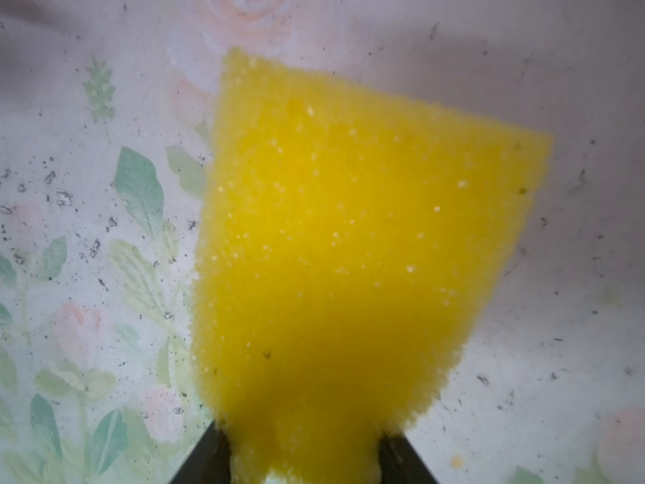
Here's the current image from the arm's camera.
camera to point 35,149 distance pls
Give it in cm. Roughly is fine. Approx. 17 cm.
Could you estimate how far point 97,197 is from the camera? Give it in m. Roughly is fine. Approx. 0.16 m.
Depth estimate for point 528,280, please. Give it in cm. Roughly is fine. Approx. 15 cm.
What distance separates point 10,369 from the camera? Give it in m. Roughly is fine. Approx. 0.18 m.
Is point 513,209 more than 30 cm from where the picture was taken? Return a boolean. False
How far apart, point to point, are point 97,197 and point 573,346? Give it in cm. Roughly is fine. Approx. 29 cm.
